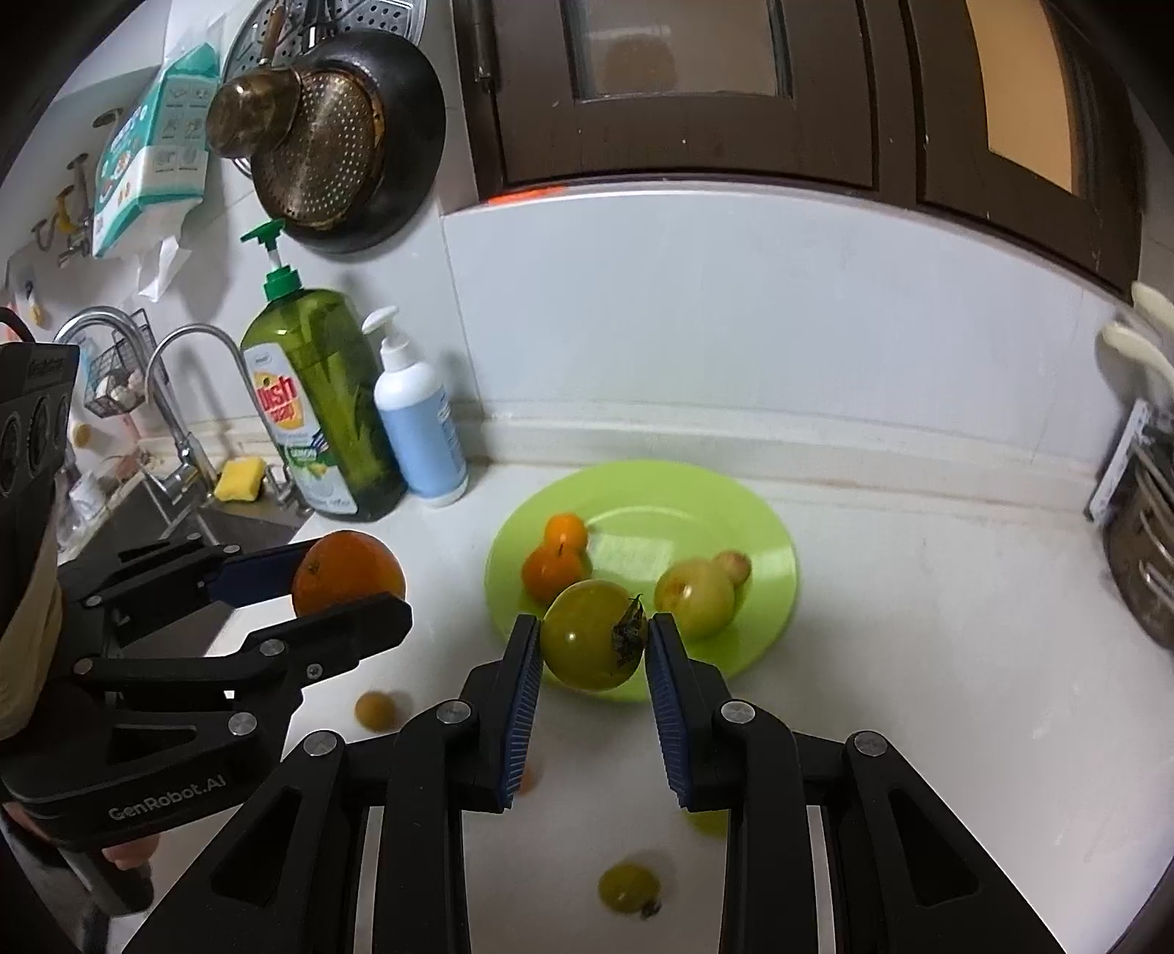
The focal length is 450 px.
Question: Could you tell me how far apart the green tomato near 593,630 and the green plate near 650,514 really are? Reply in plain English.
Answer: About 264 mm.

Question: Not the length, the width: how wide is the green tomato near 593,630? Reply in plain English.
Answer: I'd put it at 26 mm.

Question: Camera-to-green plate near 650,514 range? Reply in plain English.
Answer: Roughly 365 mm from the viewpoint.

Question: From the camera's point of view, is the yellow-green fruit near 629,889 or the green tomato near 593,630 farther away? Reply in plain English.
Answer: The more distant is the yellow-green fruit.

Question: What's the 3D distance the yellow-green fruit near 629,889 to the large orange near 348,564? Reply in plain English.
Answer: I'd say 182 mm.

